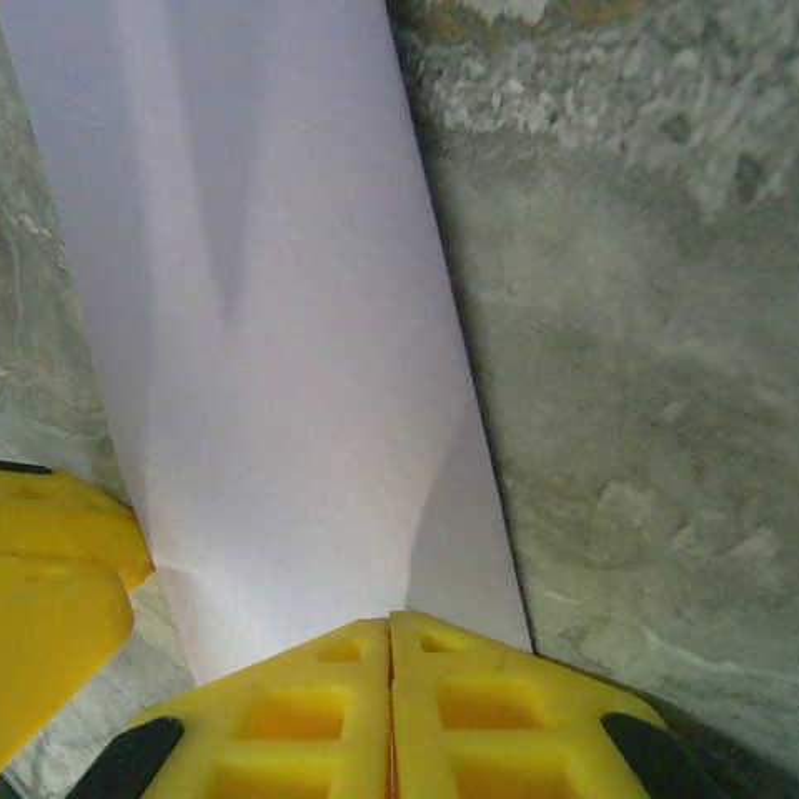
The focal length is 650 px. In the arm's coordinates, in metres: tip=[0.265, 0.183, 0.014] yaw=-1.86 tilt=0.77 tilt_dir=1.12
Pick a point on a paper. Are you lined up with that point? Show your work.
Paper: at (227, 140)
Where the gripper would land if lowered straight down: (400, 641)
Offset right in the picture ~ -0.028 m
Offset up in the picture ~ 0.069 m
Picture right, in the arm's axes = (cos(yaw), sin(yaw)) = (cos(-1.86), sin(-1.86)) = (-0.285, -0.958)
Picture up, in the arm's axes = (-sin(yaw), cos(yaw)) = (0.958, -0.285)
Move = offset right * picture right + offset up * picture up = -0.028 * (-0.285, -0.958) + 0.069 * (0.958, -0.285) = (0.074, 0.007) m
Target = tip + move = (0.265, 0.183) + (0.074, 0.007) = (0.339, 0.190) m
Distance to move = sqrt(0.074**2 + 0.007**2) = 0.074 m
Lined up (within 0.02 m)? 0.074 >= 0.02, so no
